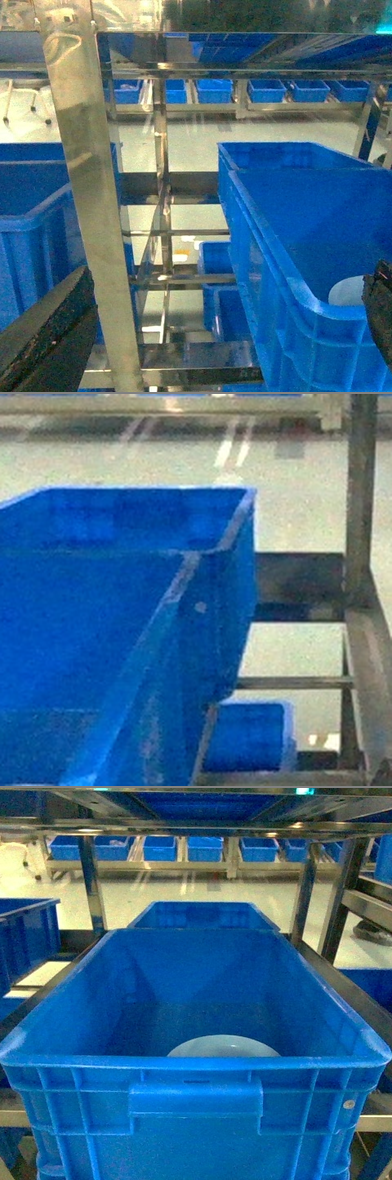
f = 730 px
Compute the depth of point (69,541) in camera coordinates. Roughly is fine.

It's roughly 115 cm from the lens.

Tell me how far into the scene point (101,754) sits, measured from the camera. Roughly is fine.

The depth is 34 cm.

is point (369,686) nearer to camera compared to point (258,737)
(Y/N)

Y

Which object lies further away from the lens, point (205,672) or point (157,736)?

point (205,672)

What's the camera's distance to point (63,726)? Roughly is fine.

Depth: 71 cm.

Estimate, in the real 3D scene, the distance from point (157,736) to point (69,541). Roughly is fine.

Approximately 71 cm.

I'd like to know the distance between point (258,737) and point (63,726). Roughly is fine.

~59 cm

